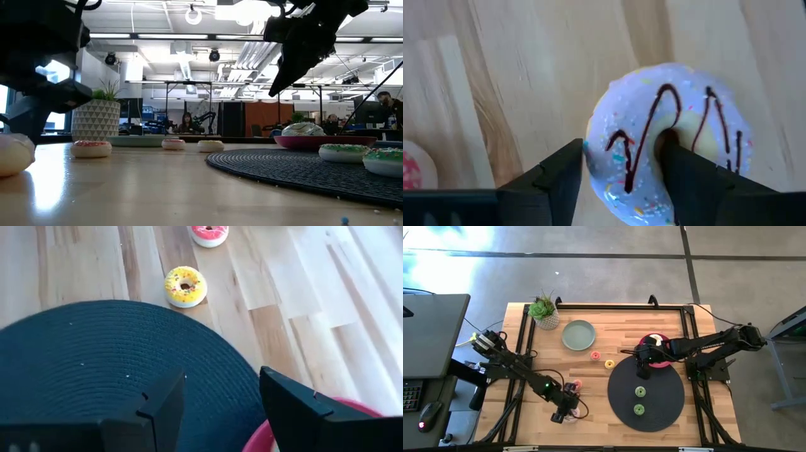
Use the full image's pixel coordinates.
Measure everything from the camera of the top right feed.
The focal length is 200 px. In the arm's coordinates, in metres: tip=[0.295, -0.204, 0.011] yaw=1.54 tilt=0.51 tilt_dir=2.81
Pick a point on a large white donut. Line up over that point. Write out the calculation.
Large white donut: pixel (673, 119)
Where the gripper would land: (625, 150)
Gap right in the image: about 0.021 m
Gap up in the image: about 0.015 m
Image right, in the arm's axes = (cos(yaw), sin(yaw)) = (cos(1.54), sin(1.54)) = (0.031, 1.000)
Image up, in the arm's axes = (-sin(yaw), cos(yaw)) = (-1.000, 0.031)
Move = gap right * image right + gap up * image up = 0.021 * (0.031, 1.000) + 0.015 * (-1.000, 0.031) = (-0.014, 0.021) m
Target = tip + move = (0.295, -0.204) + (-0.014, 0.021) = (0.281, -0.183) m
Distance to move = sqrt((-0.014)^2 + 0.021^2) = 0.025 m
Lined up already (within 0.02 m)? 0.025 >= 0.02, so no
